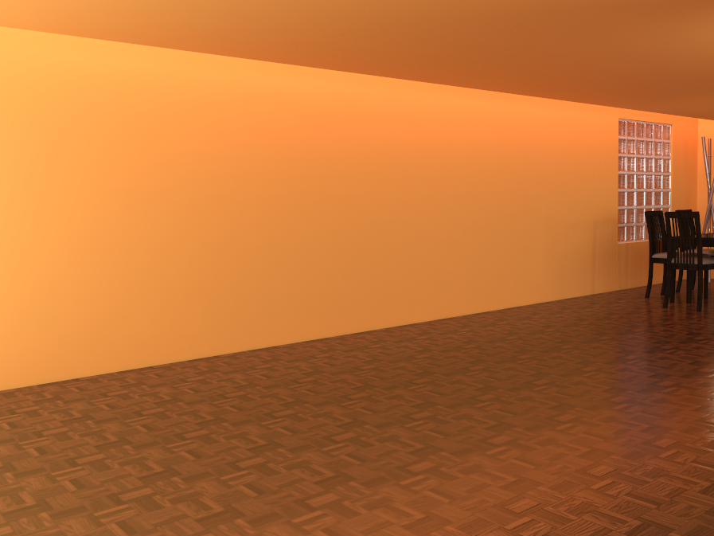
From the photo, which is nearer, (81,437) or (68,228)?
(81,437)

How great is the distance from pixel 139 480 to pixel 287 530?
25.4 inches

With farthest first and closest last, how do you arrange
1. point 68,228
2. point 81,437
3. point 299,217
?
1. point 299,217
2. point 68,228
3. point 81,437

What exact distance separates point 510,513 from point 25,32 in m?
3.19

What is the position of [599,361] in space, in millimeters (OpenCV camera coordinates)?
(1353, 523, 3986)

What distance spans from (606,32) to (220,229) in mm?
2389

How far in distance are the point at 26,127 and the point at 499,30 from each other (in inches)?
94.6

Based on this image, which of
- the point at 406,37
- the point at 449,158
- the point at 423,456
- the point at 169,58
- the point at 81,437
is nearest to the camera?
the point at 423,456

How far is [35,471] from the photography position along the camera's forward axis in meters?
2.42

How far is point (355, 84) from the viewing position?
4.89 metres

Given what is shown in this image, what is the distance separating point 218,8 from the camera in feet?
9.41

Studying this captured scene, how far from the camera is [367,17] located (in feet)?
10.0

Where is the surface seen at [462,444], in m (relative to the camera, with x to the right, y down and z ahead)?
(0.39, 0.66, 2.65)

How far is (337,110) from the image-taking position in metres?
4.80

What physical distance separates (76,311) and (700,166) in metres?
7.09

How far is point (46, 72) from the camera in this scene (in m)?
3.58

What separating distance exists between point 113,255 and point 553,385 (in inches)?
95.3

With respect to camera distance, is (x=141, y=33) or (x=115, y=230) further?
(x=115, y=230)

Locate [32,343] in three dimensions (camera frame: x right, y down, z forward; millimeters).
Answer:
(-1679, 391, 3614)

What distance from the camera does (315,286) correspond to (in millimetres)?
4760

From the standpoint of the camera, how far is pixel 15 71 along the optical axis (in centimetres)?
348

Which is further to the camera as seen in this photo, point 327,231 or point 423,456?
point 327,231

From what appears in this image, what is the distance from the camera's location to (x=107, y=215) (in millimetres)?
3823
